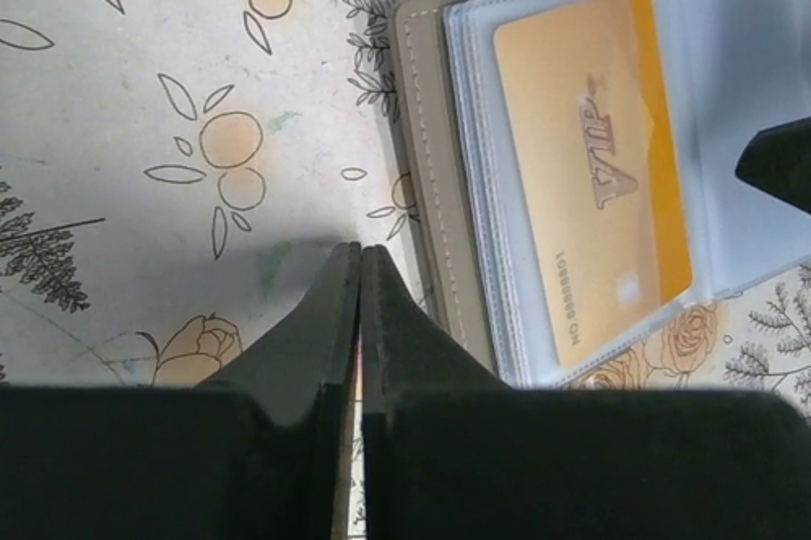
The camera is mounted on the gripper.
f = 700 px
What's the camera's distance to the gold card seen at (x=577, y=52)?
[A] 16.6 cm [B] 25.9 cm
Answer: [A] 16.6 cm
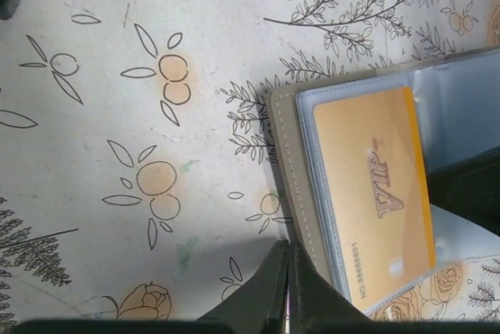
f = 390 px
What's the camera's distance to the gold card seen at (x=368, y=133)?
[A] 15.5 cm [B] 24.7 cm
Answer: [A] 15.5 cm
